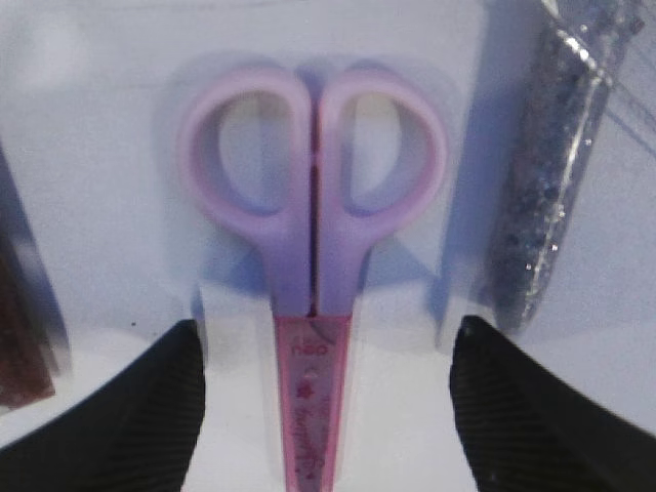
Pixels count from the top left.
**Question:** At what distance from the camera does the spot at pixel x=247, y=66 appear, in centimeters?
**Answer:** 9.5 centimeters

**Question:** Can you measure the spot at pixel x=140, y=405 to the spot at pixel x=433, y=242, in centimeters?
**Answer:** 6.8 centimeters

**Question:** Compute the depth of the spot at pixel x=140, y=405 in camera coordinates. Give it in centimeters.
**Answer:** 8.3 centimeters

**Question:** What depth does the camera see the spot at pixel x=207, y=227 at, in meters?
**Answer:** 0.111 meters

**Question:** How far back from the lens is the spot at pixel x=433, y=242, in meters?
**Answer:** 0.114 meters

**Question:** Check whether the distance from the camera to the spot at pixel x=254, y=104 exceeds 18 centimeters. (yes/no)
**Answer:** No

